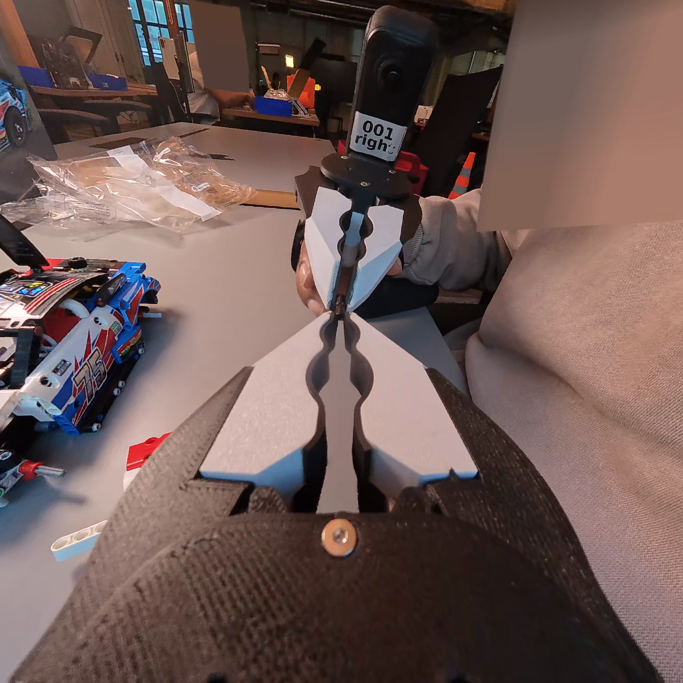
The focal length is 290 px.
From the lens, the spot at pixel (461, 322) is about eighteen inches away.
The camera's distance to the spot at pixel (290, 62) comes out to one hundred eighty-six inches.
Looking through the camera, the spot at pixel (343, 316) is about six inches away.
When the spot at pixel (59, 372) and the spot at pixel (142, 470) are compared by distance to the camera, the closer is the spot at pixel (142, 470).
